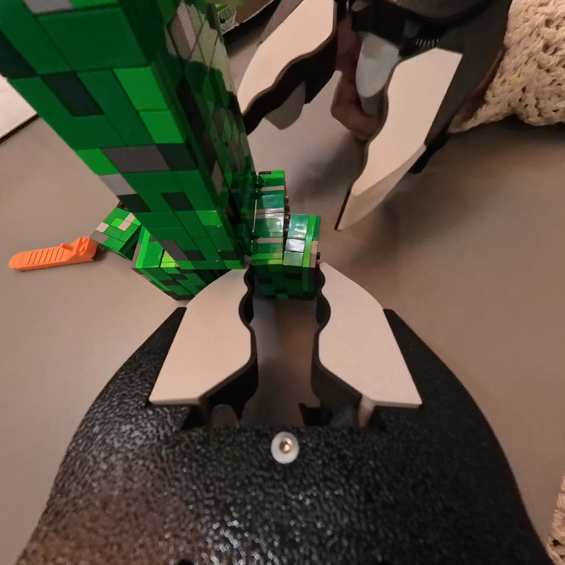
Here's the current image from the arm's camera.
| the tabletop at [443, 305] depth | 149mm |
| distance to the orange separator at [50, 255] minus distance to the small green foot block at [285, 253] | 67mm |
| real distance the orange separator at [50, 255] to the tabletop at [443, 305] | 290mm |
| closer to viewer point [212, 375] vs point [530, 130] | point [212, 375] |
| point [459, 382] depth estimate | 66mm |
| distance between point [459, 382] and the small green foot block at [285, 253] | 84mm |
| camera depth of point [309, 434] | 52mm |
